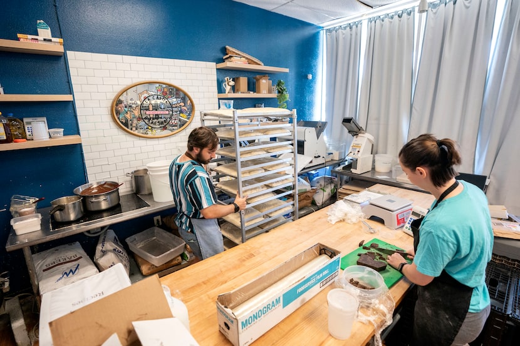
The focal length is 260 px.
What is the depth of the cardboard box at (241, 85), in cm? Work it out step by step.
Endpoints: (241, 76), (241, 93)
True size ≈ 23.7 cm
Size in the image = 93 - 76 = 17 px
Depth = focal length * true size / size in the image = 260 * 23.7 / 17 = 362.5 cm
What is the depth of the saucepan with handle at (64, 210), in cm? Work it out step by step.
Endpoints: (49, 210), (83, 210)
True size ≈ 30.2 cm
Size in the image = 83 - 49 = 34 px
Depth = focal length * true size / size in the image = 260 * 30.2 / 34 = 230.9 cm
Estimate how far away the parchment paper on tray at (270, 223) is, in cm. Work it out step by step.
Endpoints: (260, 228), (284, 218)
True size ≈ 30.3 cm
Size in the image = sqrt((284 - 260)^2 + (228 - 218)^2) = 26 px
Depth = focal length * true size / size in the image = 260 * 30.3 / 26 = 303.0 cm
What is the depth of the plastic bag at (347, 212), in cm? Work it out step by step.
Endpoints: (326, 214), (364, 214)
True size ≈ 32.2 cm
Size in the image = 364 - 326 = 38 px
Depth = focal length * true size / size in the image = 260 * 32.2 / 38 = 220.3 cm
